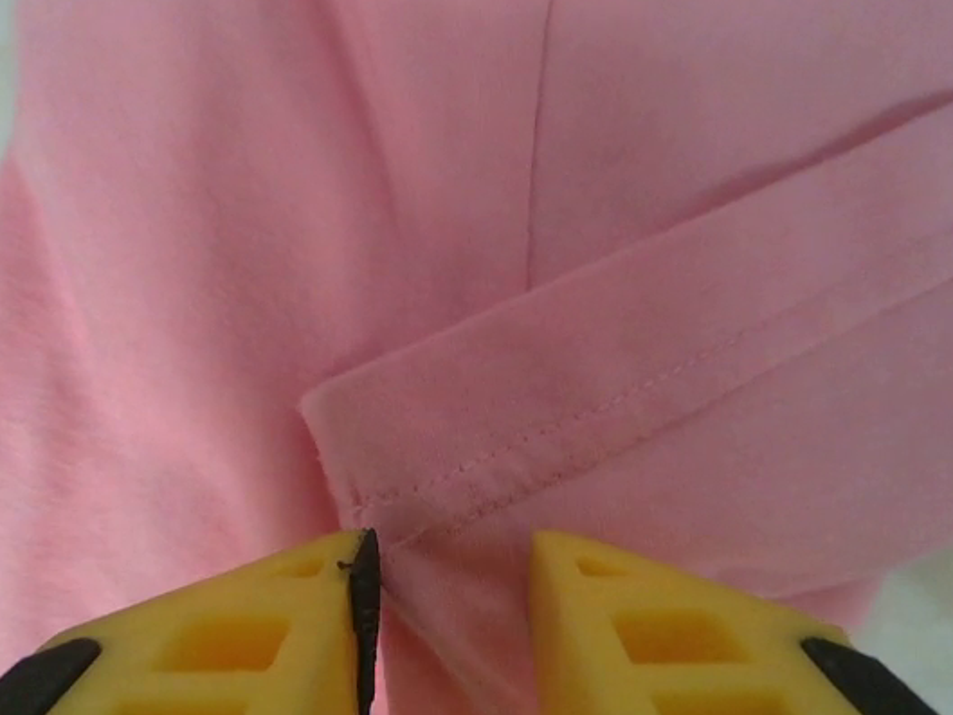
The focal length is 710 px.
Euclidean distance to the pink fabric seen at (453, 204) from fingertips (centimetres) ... 6
